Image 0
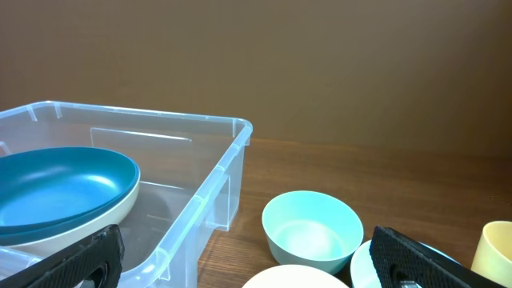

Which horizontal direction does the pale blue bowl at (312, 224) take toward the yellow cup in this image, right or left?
Right.
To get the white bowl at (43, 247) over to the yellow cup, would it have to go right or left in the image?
Right.
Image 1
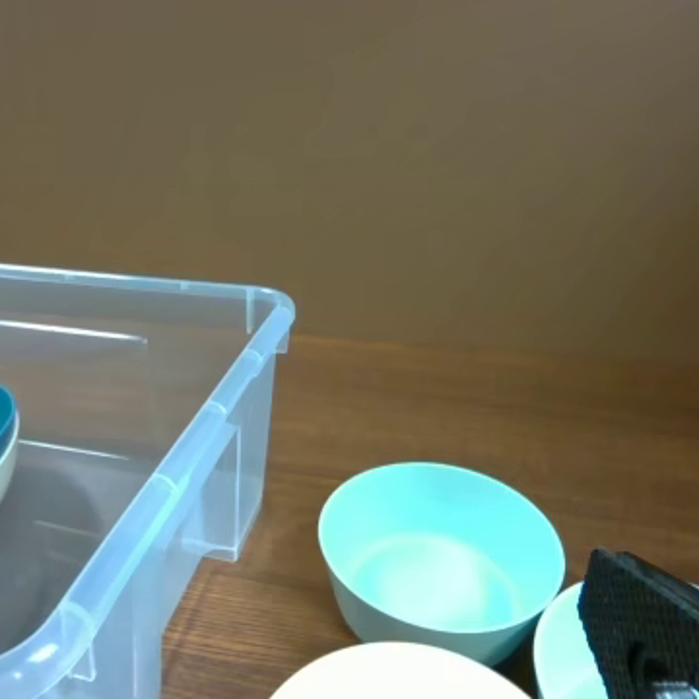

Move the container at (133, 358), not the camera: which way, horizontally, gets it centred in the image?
Right.
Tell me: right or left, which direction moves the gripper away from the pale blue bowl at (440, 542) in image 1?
Left.
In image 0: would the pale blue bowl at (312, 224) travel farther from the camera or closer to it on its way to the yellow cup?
Closer.
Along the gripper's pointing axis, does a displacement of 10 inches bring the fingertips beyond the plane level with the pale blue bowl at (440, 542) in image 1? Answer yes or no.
Yes.
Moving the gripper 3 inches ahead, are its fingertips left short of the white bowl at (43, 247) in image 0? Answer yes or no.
Yes.
